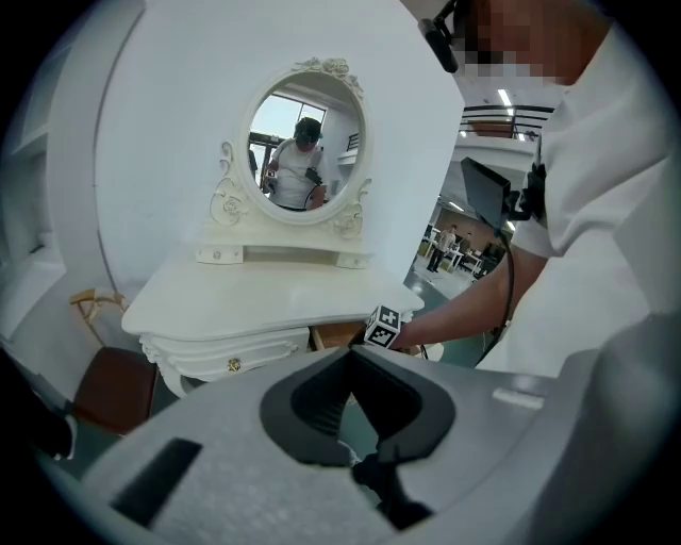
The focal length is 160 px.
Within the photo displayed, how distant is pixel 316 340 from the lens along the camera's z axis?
1.487 feet

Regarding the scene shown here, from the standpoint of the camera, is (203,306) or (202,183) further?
(202,183)

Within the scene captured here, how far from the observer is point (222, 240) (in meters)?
0.494

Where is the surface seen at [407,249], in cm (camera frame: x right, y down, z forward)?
(46.7, -16.2, 111.4)

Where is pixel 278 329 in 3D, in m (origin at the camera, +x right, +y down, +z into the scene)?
(-0.172, 0.154, 0.399)

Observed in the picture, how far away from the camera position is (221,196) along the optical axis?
1.629 feet

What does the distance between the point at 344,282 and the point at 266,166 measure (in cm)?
59.0

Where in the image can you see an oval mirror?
(306, 144)

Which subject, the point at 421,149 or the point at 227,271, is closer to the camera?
the point at 227,271

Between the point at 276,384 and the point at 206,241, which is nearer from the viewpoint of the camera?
the point at 276,384

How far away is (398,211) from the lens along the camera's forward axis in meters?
0.904

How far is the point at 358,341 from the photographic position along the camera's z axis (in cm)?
45.1

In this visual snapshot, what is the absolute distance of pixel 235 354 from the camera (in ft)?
1.125

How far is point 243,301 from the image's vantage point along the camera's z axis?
0.411 m

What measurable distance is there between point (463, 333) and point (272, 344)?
0.472 m

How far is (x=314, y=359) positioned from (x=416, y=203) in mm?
1099

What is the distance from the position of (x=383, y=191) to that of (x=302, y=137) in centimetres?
47.3

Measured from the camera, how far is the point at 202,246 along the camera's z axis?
0.456 m
